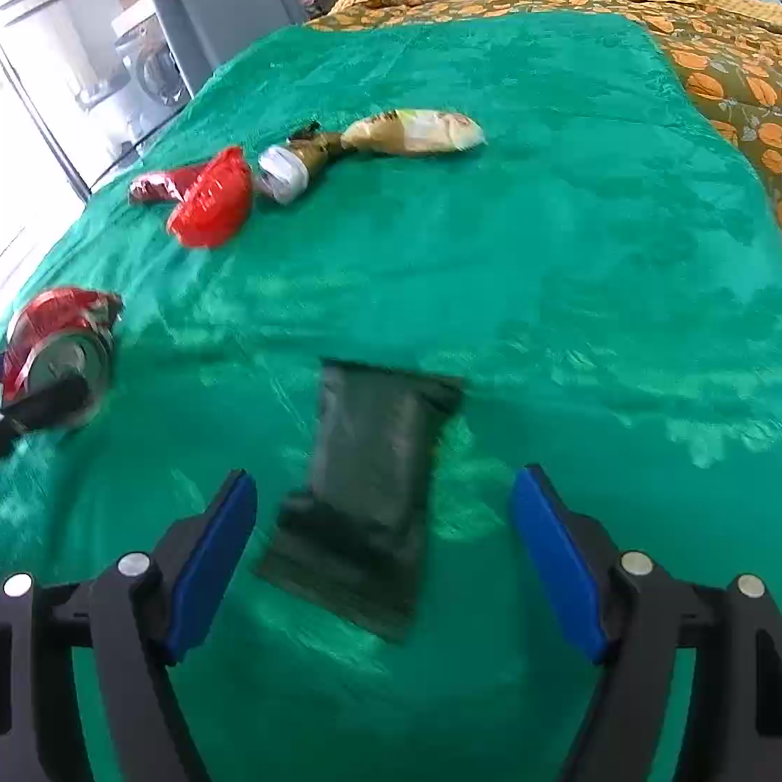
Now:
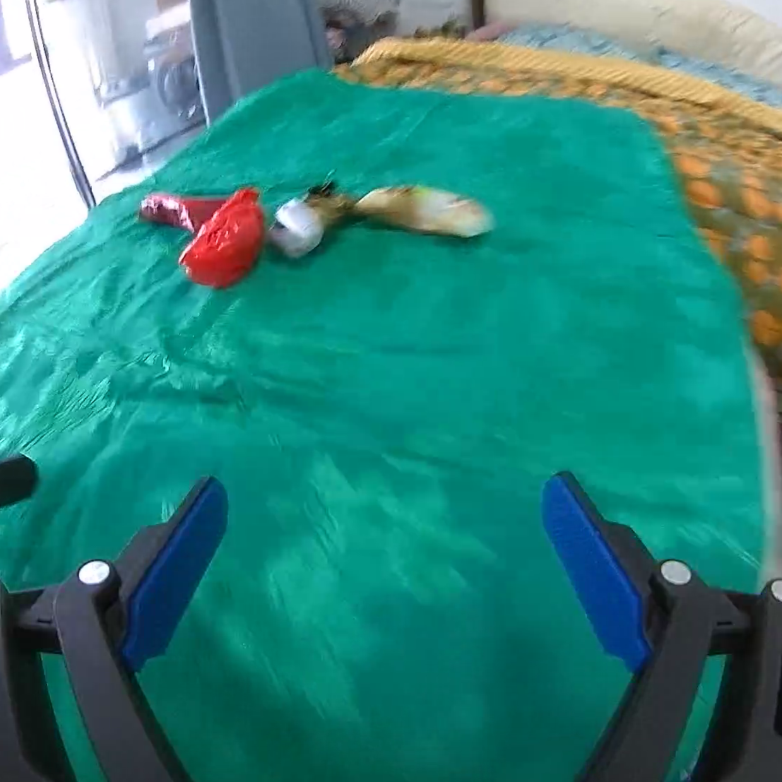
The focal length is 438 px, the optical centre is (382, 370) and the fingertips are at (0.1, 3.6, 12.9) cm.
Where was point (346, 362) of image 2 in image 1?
[346, 295]
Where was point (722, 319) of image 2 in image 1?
[749, 204]
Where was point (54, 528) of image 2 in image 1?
[76, 520]
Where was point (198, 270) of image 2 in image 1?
[188, 234]
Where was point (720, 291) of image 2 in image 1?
[741, 175]
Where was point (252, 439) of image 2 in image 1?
[257, 390]
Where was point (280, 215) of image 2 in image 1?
[263, 164]
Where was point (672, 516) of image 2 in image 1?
[722, 417]
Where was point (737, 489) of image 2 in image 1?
out of view
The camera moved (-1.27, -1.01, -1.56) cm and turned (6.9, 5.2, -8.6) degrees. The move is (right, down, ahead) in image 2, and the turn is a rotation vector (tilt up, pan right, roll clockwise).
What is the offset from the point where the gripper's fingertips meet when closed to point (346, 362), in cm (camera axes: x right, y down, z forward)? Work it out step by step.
Same point in image 1: (346, 295)
Lens distortion: small
Corrected for the turn = (346, 295) rotated by (-6.9, -5.2, 8.6) degrees = (314, 340)
Shift in x = 314 - 346 = -32 px
Pixels from centre = 314 - 382 = -68 px
Depth = (focal length * move right - pixels from centre * move ahead) / shift = (438 * (-1.27) - (-68) * (-1.56)) / (-32) = (-556.26 - 106.08) / (-32) = -662.34 / (-32) = 20.7 cm
Right of the camera = (x - centre x) * depth / focal length = (346 - 382) * 20.7 / 438 = -1.7 cm
Down from the camera = (y - centre y) * depth / focal length = (362 - 370) * 20.7 / 438 = -0.4 cm
From the fingertips = (right, down, depth) - fingertips = (-1.7, -0.4, 20.7) - (0.1, 3.6, 12.9) = (-1.8, -4.0, 7.8) cm
Is that point where the fingertips would close? no
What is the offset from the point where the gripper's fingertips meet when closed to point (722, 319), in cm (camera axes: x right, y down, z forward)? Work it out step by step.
Same point in image 1: (749, 204)
Lens distortion: too large to triangulate
Depth ~ 20.3 cm
Right of the camera ~ 20.5 cm
Down from the camera ~ -3.1 cm
From the fingertips = (right, down, depth) - fingertips = (20.5, -3.1, 20.3) - (0.1, 3.6, 12.9) = (20.4, -6.7, 7.4) cm
Is that point where the fingertips would close? no
